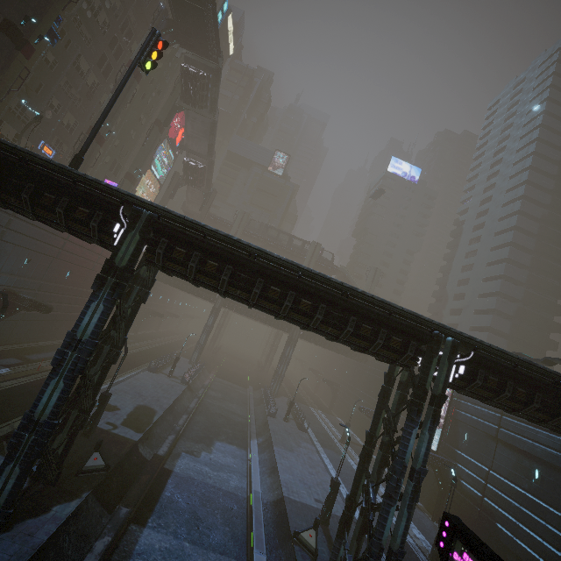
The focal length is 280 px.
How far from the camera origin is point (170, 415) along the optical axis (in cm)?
2488

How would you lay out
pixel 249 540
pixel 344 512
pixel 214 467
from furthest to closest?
pixel 214 467 → pixel 249 540 → pixel 344 512

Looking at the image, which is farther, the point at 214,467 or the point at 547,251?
the point at 547,251

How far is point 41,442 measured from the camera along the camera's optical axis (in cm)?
978

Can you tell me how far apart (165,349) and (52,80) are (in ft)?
124

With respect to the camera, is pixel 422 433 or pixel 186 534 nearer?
pixel 422 433

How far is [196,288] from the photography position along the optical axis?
45438 mm

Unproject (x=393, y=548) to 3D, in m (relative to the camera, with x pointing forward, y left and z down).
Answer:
(10.69, -4.29, 10.20)

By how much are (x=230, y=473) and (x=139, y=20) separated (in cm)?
5753

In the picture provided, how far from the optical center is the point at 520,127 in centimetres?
5572

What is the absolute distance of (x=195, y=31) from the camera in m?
32.8

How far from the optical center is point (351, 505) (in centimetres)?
1305

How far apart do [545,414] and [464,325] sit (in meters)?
42.6

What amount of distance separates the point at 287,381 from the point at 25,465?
195ft

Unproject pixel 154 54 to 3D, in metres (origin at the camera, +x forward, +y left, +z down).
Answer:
(15.57, 6.98, -12.53)

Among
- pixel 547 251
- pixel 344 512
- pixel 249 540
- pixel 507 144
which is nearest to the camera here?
pixel 344 512

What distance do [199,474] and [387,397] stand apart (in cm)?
1376

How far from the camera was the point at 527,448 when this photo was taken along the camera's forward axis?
758 inches

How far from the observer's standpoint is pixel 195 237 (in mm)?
10820

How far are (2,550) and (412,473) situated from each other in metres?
14.3

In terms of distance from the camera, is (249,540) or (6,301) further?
(6,301)

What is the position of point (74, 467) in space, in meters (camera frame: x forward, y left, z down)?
(13.48, 9.88, 8.99)

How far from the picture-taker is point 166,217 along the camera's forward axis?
11.4 metres
